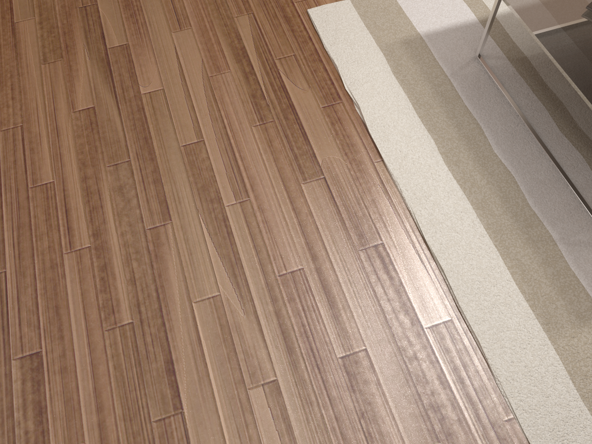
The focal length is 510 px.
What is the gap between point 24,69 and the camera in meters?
1.98

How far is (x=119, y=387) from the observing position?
4.53 feet

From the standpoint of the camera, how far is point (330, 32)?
6.60 ft

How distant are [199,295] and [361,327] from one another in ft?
1.56

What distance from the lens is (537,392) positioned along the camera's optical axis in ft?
4.38

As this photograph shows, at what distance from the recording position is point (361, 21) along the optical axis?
2039mm

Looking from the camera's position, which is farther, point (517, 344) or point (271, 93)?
point (271, 93)

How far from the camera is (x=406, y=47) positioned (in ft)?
6.43

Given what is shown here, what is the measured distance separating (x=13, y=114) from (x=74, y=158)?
0.34 meters

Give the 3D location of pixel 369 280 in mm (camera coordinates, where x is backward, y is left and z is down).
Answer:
(-1508, -215, 171)

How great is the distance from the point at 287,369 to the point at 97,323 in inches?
22.2

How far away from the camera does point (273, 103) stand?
185 centimetres

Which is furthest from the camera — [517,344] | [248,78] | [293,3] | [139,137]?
[293,3]

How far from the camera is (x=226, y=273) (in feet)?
5.03

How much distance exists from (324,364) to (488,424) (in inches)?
17.4

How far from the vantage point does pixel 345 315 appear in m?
1.46

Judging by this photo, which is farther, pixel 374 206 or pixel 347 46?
pixel 347 46

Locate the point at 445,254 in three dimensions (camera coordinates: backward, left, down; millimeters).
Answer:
(-1532, -447, 96)

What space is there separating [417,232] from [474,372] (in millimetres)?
439

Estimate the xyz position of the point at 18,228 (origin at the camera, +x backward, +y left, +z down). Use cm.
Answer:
(-163, 88, 2)

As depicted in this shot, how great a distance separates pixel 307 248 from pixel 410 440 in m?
0.60

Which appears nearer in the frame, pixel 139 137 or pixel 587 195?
pixel 587 195

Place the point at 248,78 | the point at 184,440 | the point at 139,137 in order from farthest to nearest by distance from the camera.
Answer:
the point at 248,78 > the point at 139,137 > the point at 184,440
